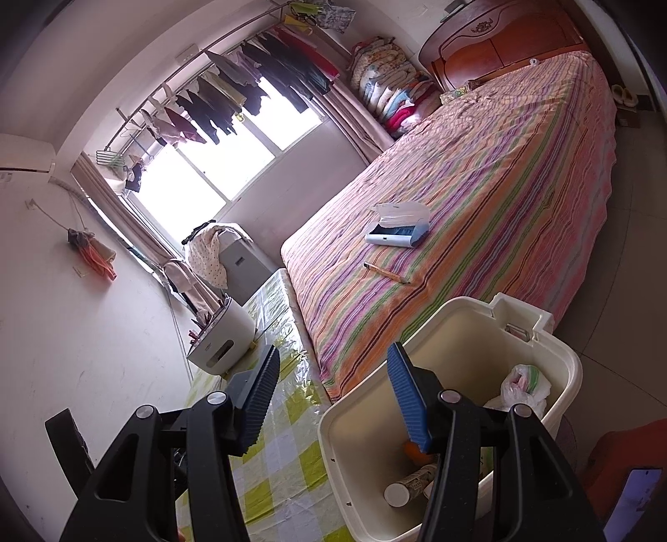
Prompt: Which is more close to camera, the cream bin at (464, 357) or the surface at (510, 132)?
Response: The cream bin at (464, 357).

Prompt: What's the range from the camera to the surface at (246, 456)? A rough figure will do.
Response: 307 millimetres.

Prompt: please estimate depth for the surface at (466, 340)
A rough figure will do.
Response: 253 millimetres.

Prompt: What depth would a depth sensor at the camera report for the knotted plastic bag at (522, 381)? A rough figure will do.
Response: 167 millimetres.

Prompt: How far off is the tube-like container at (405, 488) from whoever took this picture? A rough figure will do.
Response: 188 millimetres.

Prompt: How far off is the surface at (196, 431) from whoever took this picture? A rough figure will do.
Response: 61 millimetres.

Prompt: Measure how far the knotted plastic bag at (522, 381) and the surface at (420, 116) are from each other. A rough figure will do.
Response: 2479 millimetres.

